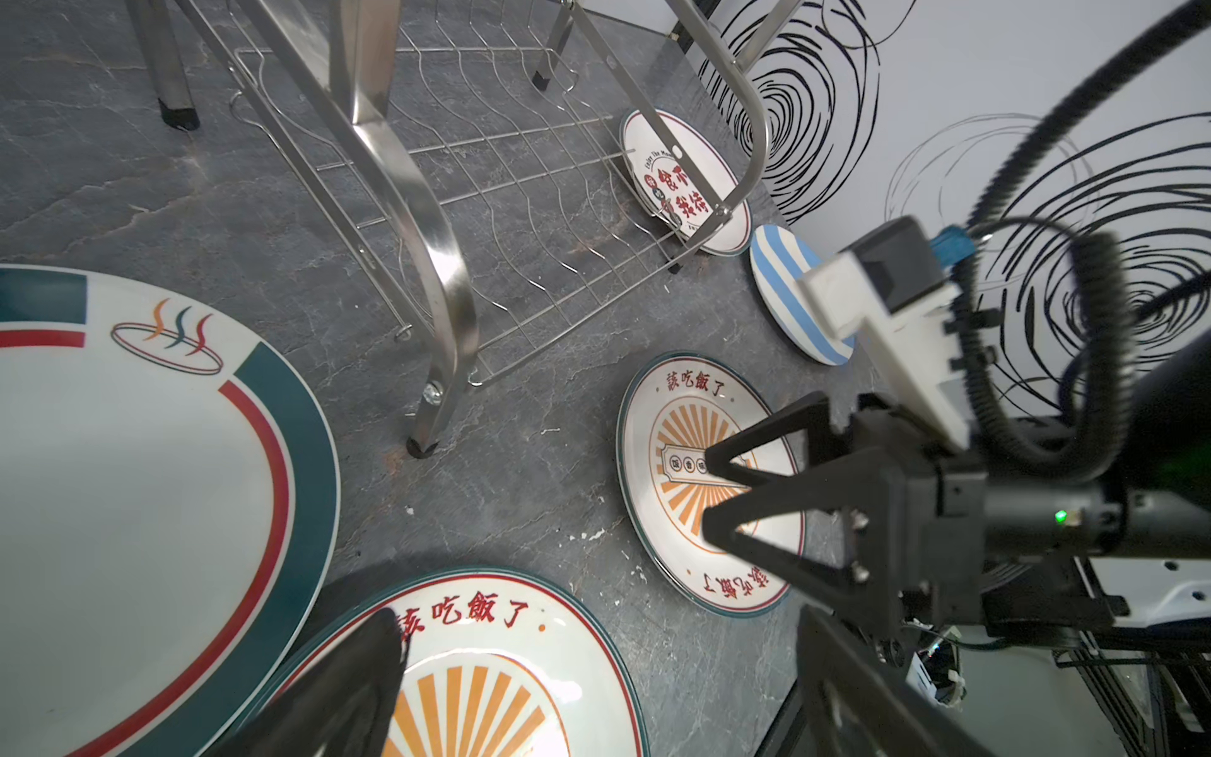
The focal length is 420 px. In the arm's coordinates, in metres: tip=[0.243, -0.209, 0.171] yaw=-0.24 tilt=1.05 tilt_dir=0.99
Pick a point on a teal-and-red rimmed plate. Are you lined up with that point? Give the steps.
Teal-and-red rimmed plate: at (170, 492)
Going straight down, the gripper lands at: (438, 629)
Offset right in the picture ≈ -0.119 m
Offset up in the picture ≈ 0.050 m
Picture right, in the arm's axes = (cos(yaw), sin(yaw)) = (cos(-0.24), sin(-0.24)) = (0.971, -0.238)
Picture up, in the arm's axes = (-sin(yaw), cos(yaw)) = (0.238, 0.971)
Move = offset right * picture right + offset up * picture up = -0.119 * (0.971, -0.238) + 0.050 * (0.238, 0.971) = (-0.104, 0.077) m
New position = tip + move = (0.243, -0.209) + (-0.104, 0.077) = (0.139, -0.132) m
Distance to move = sqrt((-0.104)^2 + 0.077^2) = 0.129 m
Lined up (within 0.02 m)? 0.129 >= 0.02, so no
